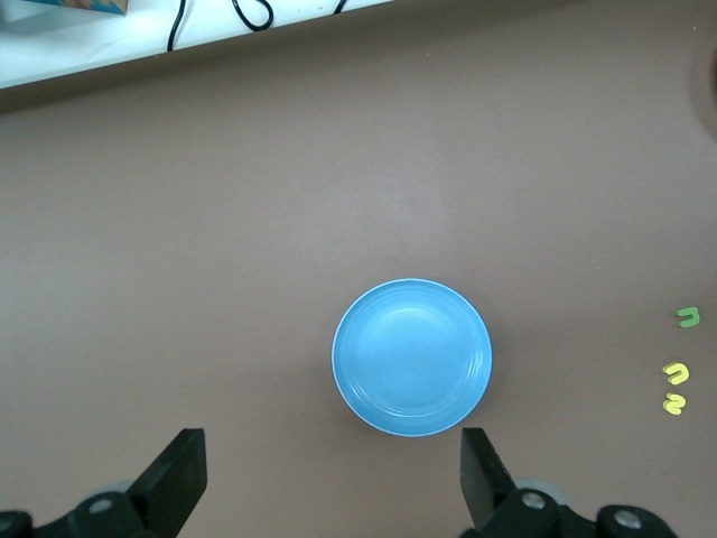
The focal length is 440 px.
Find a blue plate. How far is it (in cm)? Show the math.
Pixel: (411, 358)
Edge pixels: (333, 358), (491, 358)
Size in pixels = 491 − 333 = 158 px
Real size ≈ 19.6 cm
Depth = focal length × real size ÷ size in pixels = 440 × 19.6 ÷ 158 = 54.6 cm
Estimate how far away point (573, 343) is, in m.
0.549
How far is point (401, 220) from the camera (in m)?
0.560
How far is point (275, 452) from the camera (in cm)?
57.4
